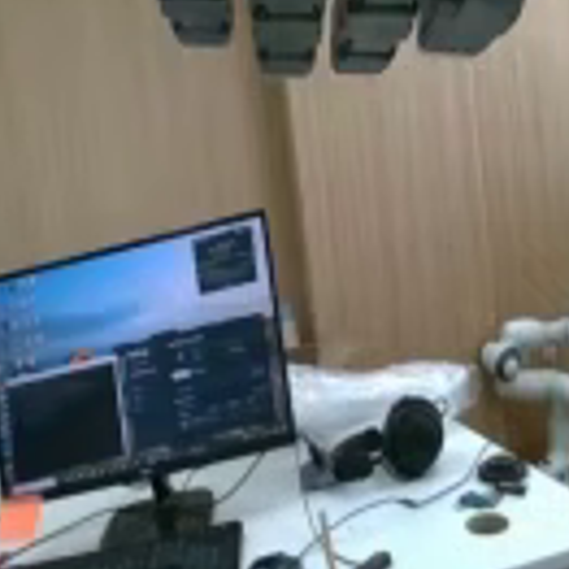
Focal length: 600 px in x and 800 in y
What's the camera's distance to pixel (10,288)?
About 1.062 metres from the camera.
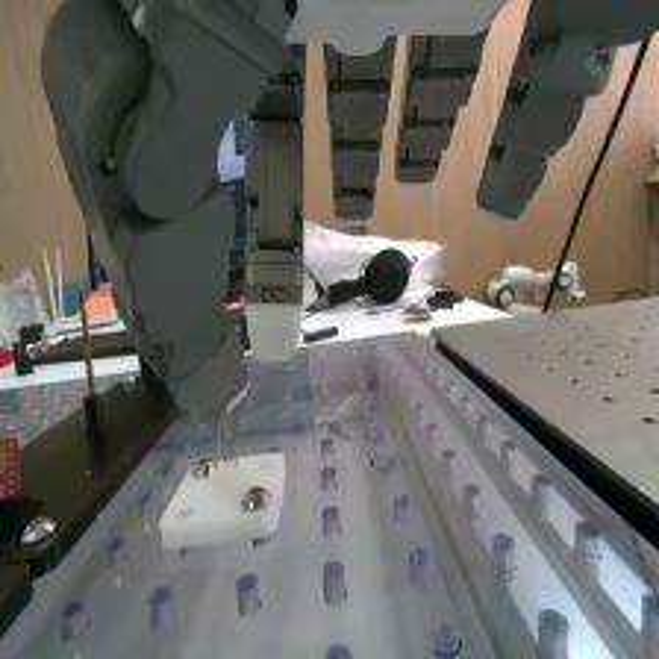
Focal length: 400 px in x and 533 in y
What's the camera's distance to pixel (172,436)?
About 0.217 metres from the camera.
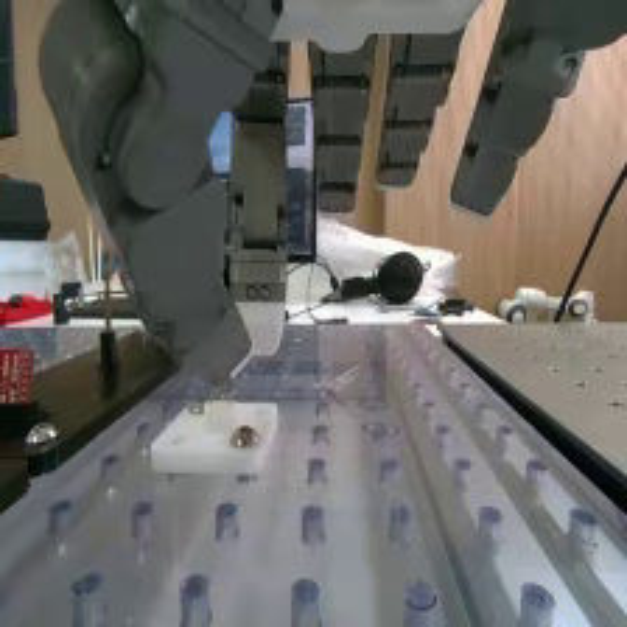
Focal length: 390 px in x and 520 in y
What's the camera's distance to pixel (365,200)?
About 2.640 metres from the camera.
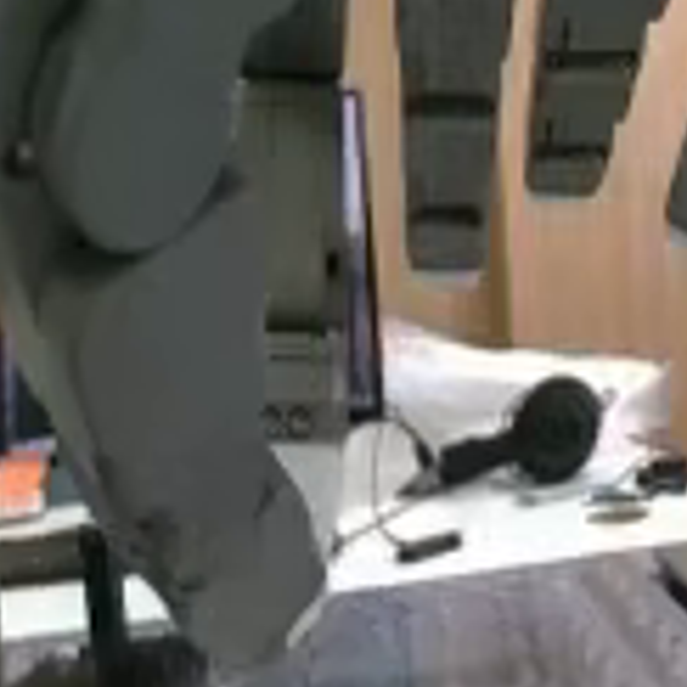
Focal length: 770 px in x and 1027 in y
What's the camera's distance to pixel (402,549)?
About 0.699 metres from the camera.
